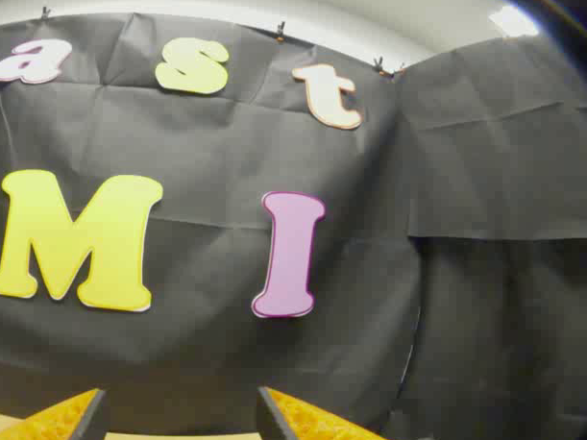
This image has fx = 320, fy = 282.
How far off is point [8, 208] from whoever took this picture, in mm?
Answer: 525mm.
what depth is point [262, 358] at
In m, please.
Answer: 0.76m.
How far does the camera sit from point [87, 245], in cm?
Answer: 62cm.
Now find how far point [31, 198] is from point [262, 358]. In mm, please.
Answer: 793mm.
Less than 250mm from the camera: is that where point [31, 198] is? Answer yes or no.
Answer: No.
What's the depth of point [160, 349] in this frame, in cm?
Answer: 63cm.
